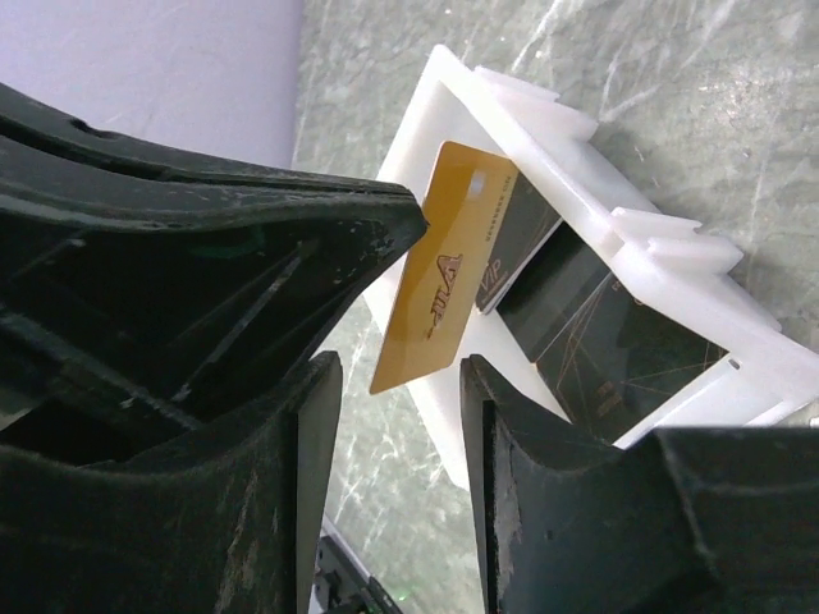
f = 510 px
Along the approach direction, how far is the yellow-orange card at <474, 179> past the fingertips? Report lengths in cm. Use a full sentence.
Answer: The forward distance from the fingertips along the tool axis to the yellow-orange card at <474, 179> is 5.1 centimetres.
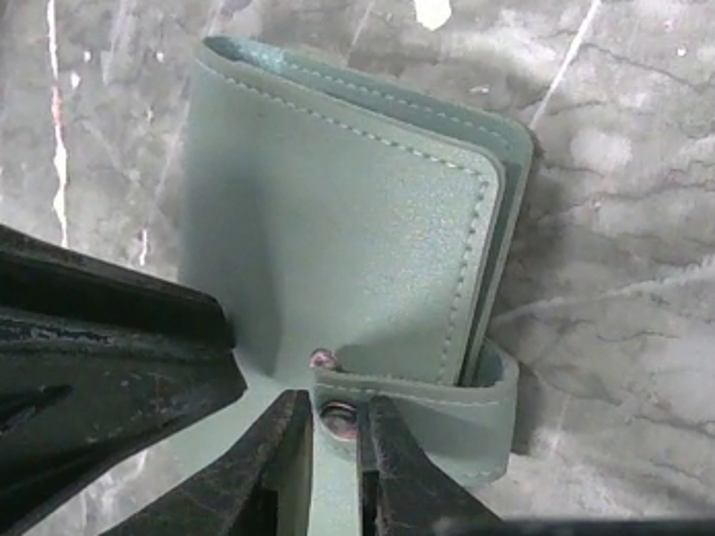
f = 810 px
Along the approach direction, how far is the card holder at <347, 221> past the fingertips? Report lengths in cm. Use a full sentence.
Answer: The forward distance from the fingertips along the tool axis to the card holder at <347, 221> is 2.4 centimetres.
